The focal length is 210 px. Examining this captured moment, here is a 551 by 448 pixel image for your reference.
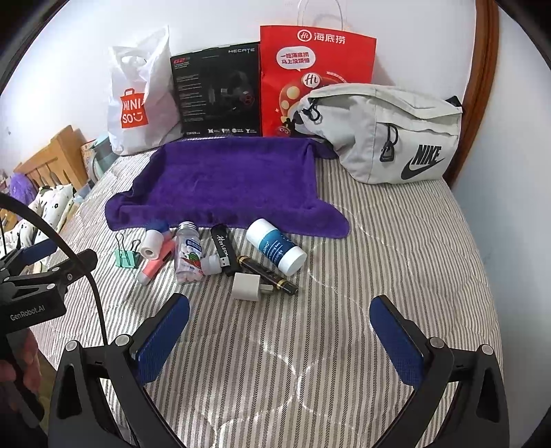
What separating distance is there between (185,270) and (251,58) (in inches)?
16.35

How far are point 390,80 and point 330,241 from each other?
47.0 centimetres

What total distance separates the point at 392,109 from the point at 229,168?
319 mm

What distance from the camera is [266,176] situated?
1.213 feet

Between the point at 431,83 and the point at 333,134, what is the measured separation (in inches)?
15.98

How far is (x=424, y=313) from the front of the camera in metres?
0.22

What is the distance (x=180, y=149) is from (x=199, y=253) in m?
0.28

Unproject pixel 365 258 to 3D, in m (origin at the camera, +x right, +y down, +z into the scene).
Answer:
(0.118, 0.033, 0.273)

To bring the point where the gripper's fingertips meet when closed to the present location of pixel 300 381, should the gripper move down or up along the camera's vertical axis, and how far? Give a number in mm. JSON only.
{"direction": "down", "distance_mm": 116}

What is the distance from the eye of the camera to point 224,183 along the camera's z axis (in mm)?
361

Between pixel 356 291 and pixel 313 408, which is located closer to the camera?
pixel 313 408

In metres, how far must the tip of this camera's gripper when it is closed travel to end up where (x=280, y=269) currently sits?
0.12

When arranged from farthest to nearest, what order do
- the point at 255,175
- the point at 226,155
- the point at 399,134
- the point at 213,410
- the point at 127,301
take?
the point at 226,155
the point at 255,175
the point at 399,134
the point at 127,301
the point at 213,410

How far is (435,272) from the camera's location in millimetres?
256

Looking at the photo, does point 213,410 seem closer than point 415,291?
Yes

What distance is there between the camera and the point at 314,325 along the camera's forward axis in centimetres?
21.9

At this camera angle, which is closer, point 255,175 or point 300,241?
point 300,241

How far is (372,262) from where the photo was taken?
0.882 ft

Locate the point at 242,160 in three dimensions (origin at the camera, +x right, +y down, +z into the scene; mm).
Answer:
(-73, -146, 400)

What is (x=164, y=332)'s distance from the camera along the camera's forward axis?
0.08 metres

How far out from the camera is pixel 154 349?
6.6 cm

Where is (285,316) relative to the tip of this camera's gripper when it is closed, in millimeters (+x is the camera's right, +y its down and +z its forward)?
(5, 56, 97)

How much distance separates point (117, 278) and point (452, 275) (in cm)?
52.0

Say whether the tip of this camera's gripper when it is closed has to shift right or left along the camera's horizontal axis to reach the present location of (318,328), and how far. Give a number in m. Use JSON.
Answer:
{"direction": "right", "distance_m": 0.042}

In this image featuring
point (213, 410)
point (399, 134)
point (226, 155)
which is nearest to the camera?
point (213, 410)

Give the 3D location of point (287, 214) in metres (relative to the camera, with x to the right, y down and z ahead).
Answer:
(0.010, -0.025, 0.277)

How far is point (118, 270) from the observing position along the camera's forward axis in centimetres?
25.6
